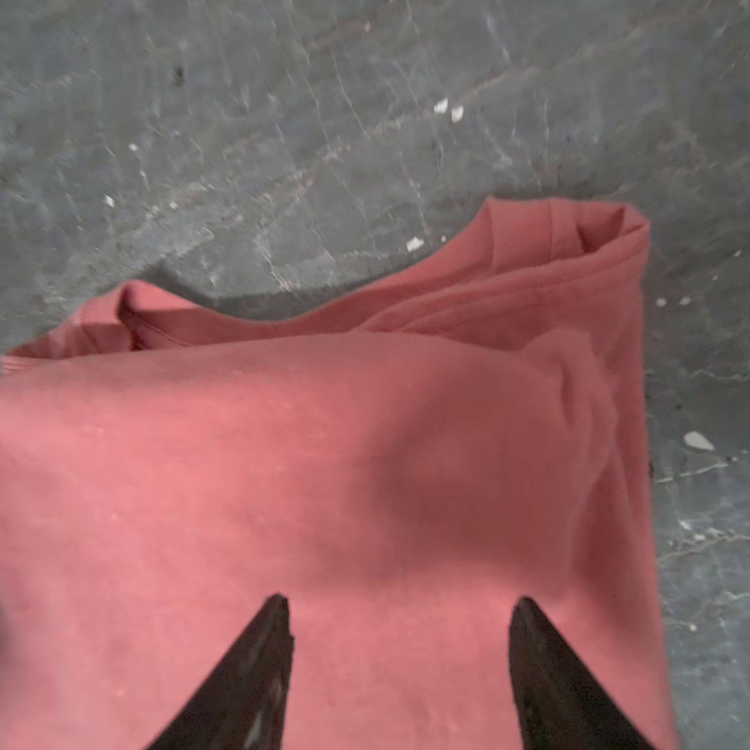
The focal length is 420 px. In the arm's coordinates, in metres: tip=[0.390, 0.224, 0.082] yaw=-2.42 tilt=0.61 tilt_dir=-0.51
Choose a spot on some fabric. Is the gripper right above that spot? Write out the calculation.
Fabric: at (387, 457)
Spot straight below the gripper: (425, 563)
Offset right in the picture ≈ -0.010 m
Offset up in the picture ≈ 0.031 m
Picture right, in the arm's axes = (cos(yaw), sin(yaw)) = (cos(-2.42), sin(-2.42)) = (-0.751, -0.661)
Picture up, in the arm's axes = (-sin(yaw), cos(yaw)) = (0.661, -0.751)
Move = offset right * picture right + offset up * picture up = -0.010 * (-0.751, -0.661) + 0.031 * (0.661, -0.751) = (0.028, -0.017) m
Target = tip + move = (0.390, 0.224) + (0.028, -0.017) = (0.418, 0.207) m
Distance to move = sqrt(0.028^2 + (-0.017)^2) = 0.033 m
Lined up (within 0.02 m)? 0.033 >= 0.02, so no
